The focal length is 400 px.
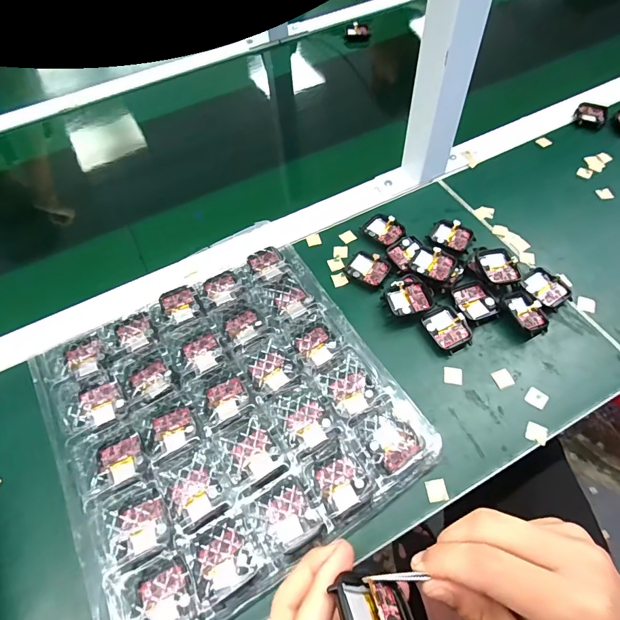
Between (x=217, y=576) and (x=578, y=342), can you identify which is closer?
(x=217, y=576)

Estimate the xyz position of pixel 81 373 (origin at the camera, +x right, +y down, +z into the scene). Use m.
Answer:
(-0.209, 0.058, 0.363)

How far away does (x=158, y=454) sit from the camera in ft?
1.072

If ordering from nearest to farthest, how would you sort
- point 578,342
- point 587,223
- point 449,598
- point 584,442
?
1. point 449,598
2. point 578,342
3. point 587,223
4. point 584,442

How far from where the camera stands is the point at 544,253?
435 millimetres

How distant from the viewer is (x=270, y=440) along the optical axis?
0.325 m

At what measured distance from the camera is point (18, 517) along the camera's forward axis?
0.332 metres

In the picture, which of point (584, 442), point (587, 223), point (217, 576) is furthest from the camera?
point (584, 442)

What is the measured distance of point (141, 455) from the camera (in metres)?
0.326

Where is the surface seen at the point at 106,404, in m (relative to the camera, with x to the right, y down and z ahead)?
(-0.181, 0.084, 0.351)

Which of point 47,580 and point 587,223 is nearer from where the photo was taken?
point 47,580

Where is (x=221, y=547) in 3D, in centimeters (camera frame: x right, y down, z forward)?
(-6.4, 17.2, 28.6)

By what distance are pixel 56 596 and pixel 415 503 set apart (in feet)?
0.945

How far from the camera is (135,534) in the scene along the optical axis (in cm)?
29.5

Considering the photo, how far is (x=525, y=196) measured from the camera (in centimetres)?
48.5

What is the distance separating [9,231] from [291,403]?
1.139 metres

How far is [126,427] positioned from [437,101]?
42.8cm

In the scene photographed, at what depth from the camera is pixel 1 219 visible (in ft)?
3.468

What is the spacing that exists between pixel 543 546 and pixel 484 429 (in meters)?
0.142

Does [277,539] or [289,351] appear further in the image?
[289,351]

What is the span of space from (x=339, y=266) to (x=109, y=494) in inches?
11.66

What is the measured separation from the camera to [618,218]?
45.1cm

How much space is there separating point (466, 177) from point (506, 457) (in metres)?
0.338
